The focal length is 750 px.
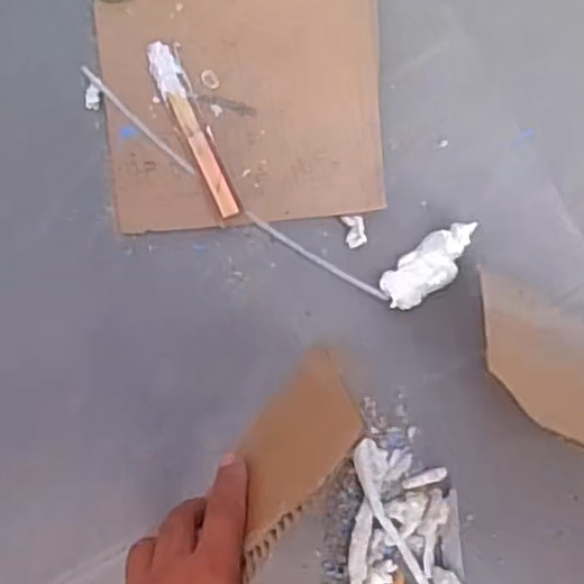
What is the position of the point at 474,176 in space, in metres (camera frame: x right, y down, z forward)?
(0.129, -0.082, 0.534)

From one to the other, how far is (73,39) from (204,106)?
102mm

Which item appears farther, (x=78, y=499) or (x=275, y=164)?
(x=78, y=499)

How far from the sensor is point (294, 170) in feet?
1.714

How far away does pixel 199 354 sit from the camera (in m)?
0.556

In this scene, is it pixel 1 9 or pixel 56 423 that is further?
pixel 56 423

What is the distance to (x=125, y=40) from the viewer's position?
501 mm

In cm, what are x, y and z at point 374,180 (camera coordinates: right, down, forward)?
(5.7, -7.7, 51.8)

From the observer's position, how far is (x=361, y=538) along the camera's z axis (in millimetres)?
560

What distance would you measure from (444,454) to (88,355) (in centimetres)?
27.7

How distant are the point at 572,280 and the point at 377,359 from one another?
0.149 meters

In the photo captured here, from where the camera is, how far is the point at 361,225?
0.525m

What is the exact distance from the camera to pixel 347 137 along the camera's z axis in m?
0.516

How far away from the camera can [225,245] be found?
537 millimetres

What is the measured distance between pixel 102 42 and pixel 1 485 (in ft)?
1.163

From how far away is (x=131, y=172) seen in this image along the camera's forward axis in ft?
1.714

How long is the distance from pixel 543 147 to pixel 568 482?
24.6 cm

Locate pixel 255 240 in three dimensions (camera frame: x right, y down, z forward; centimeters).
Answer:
(-2.6, -3.7, 53.6)

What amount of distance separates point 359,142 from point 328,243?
0.244 feet

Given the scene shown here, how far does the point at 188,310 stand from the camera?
54.8 cm
